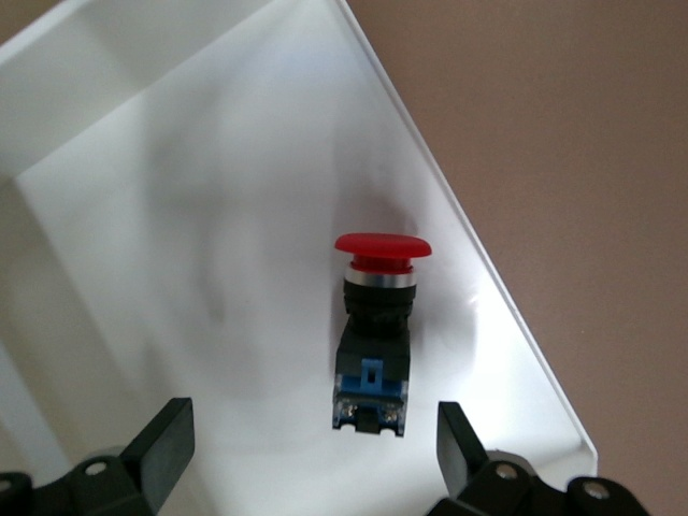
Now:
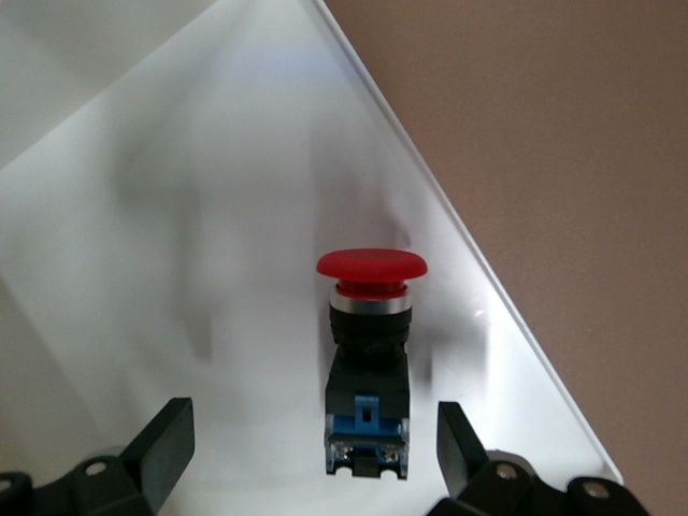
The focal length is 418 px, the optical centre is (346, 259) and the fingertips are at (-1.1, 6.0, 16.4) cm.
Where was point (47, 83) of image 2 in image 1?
[97, 82]
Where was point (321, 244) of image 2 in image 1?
[338, 229]
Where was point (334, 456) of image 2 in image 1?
[340, 413]
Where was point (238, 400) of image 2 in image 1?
[255, 366]
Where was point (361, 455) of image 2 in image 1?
[364, 412]
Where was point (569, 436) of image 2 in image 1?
[551, 415]
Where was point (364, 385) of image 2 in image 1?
[371, 349]
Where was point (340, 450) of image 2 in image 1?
[346, 408]
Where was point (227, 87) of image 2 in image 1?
[258, 87]
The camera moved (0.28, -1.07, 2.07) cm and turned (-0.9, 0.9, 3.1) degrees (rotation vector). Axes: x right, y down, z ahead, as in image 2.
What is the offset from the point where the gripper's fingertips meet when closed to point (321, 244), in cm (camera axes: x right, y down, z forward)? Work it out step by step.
In image 1: (338, 229)
Lens distortion: small
Corrected for the turn = (338, 229) rotated by (0.9, -0.9, -3.1) degrees = (330, 223)
Shift in y = 223 - 244 = -21 px
Pixels from centre = 223 - 259 = -36 px
Depth = (focal length * move down - pixels from centre * move ahead) / shift = (418 * (-1.07) - (-36) * 2.07) / (-21) = (-447.26 - (-74.52)) / (-21) = -372.74 / (-21) = 17.7 cm
Right of the camera = (x - centre x) * depth / focal length = (321 - 346) * 17.7 / 418 = -1.1 cm
Down from the camera = (y - centre y) * depth / focal length = (244 - 259) * 17.7 / 418 = -0.6 cm
Offset = (right, down, depth) - fingertips = (-1.1, -0.6, 17.7) - (-1.1, 6.0, 16.4) = (0.0, -6.6, 1.3) cm
If I closed now, would that point be between the fingertips? no
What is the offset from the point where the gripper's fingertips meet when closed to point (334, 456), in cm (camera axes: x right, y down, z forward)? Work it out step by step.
In image 1: (340, 413)
Lens distortion: small
Corrected for the turn = (340, 413) rotated by (0.9, -0.9, -3.1) degrees = (342, 406)
Shift in y = 406 - 456 = -50 px
Pixels from centre = 406 - 259 = 147 px
Depth = (focal length * move down - pixels from centre * move ahead) / shift = (418 * (-1.07) - 147 * 2.07) / (-50) = (-447.26 - 304.29) / (-50) = -751.55 / (-50) = 15.0 cm
Right of the camera = (x - centre x) * depth / focal length = (334 - 346) * 15.0 / 418 = -0.4 cm
Down from the camera = (y - centre y) * depth / focal length = (456 - 259) * 15.0 / 418 = 7.1 cm
Offset = (right, down, depth) - fingertips = (-0.4, 7.1, 15.0) - (-1.1, 6.0, 16.4) = (0.7, 1.1, -1.4) cm
If I closed now, would that point be between the fingertips? yes
